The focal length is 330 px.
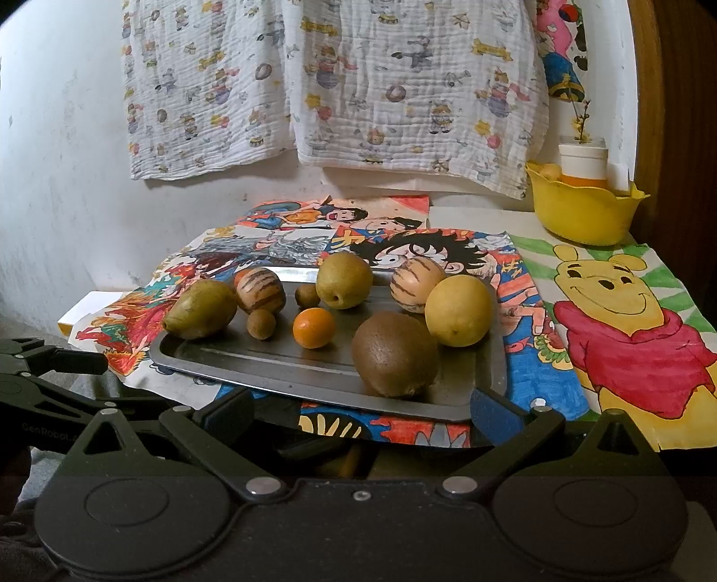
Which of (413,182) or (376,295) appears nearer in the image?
(376,295)

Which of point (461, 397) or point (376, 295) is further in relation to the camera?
point (376, 295)

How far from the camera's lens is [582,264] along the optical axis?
0.388 m

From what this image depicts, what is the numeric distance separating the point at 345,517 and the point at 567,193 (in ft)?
1.592

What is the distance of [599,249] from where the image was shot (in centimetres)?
42.1

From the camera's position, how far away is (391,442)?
0.641ft

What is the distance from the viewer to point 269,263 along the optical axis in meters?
0.435

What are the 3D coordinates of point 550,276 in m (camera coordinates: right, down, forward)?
(0.225, -0.038, 0.358)

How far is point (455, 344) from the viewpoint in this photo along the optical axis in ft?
0.829

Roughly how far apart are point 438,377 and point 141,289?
430 mm

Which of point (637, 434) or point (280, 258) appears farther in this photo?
point (280, 258)

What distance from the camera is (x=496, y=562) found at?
0.036 meters

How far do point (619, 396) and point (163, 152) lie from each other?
95.8cm

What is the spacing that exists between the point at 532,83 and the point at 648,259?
0.342m

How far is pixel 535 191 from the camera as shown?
46.3 centimetres

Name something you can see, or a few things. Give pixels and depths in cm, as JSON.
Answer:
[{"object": "yellow lemon", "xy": [457, 310], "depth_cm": 24.3}, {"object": "yellow bowl", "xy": [583, 211], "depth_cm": 38.4}, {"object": "round pear", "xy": [344, 280], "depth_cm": 30.5}, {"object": "kiwi", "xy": [395, 354], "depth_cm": 20.4}, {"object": "metal tray", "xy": [278, 363], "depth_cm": 27.4}, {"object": "green pear", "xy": [202, 309], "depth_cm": 27.9}]

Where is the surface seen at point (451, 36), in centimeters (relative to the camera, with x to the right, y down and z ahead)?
(15.4, -47.2, 42.3)

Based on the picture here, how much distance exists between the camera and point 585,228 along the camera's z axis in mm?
400
